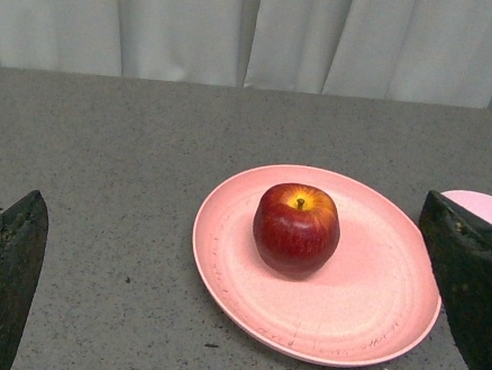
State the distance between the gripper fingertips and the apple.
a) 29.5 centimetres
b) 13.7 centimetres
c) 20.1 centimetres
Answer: a)
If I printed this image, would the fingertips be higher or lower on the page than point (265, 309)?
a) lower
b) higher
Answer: b)
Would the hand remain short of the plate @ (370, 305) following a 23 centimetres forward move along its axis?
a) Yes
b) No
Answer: b)
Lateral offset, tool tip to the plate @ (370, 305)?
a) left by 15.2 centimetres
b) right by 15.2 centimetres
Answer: b)
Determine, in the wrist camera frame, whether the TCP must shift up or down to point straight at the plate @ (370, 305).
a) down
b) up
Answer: a)
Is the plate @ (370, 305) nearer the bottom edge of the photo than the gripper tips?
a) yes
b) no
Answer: a)
